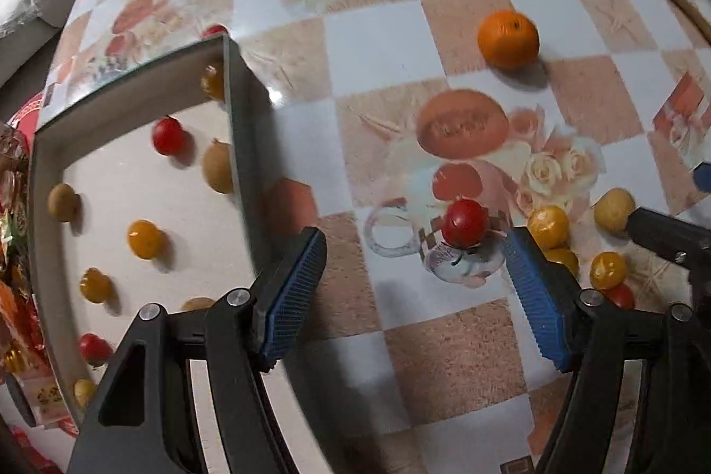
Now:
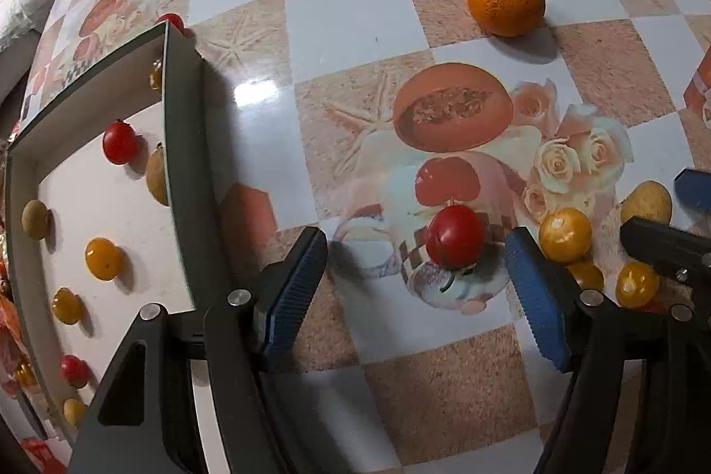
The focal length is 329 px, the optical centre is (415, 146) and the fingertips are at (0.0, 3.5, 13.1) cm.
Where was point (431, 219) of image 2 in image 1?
[445, 209]
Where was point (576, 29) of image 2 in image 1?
[564, 64]
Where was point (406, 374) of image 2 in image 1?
[419, 338]
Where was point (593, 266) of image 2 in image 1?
[570, 252]
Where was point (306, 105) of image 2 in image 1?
[345, 115]
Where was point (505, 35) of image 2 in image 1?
[506, 68]
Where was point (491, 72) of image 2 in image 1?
[493, 97]
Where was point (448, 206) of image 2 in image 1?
[458, 200]
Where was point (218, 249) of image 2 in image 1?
[266, 232]
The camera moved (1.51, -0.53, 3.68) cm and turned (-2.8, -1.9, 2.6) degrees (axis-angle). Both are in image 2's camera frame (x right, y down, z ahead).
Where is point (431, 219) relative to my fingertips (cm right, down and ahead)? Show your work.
In image 1: (445, 209)
Lens distortion: small
Without the rotation = (445, 209) rotated by (2.8, 1.9, -2.6) degrees = (458, 191)
Disparity in y = 191 - 219 = -28 px
Pixels from centre = 191 - 146 = 45 px
Depth = (focal length * move down - pixels from centre * move ahead) / disparity = (329 * (-0.53) - 45 * 3.68) / (-28) = (-174.37 - 165.6) / (-28) = -339.97 / (-28) = 12.1 cm
Right of the camera = (x - centre x) * depth / focal length = (431 - 415) * 12.1 / 329 = 0.6 cm
Down from the camera = (y - centre y) * depth / focal length = (219 - 146) * 12.1 / 329 = 2.7 cm
From the fingertips = (right, down, depth) - fingertips = (0.6, 2.7, 12.1) - (0.0, 3.5, 13.1) = (0.6, -0.8, -1.0) cm
Is that point where the fingertips would close? yes
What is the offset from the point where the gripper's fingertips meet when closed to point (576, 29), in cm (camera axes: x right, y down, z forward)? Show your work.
In image 1: (564, 64)
Lens distortion: too large to triangulate
Depth by eye ~ 15.6 cm
Right of the camera ~ 8.8 cm
Down from the camera ~ -6.4 cm
From the fingertips = (right, down, depth) - fingertips = (8.8, -6.4, 15.6) - (0.0, 3.5, 13.1) = (8.8, -9.9, 2.5) cm
Is that point where the fingertips would close? no
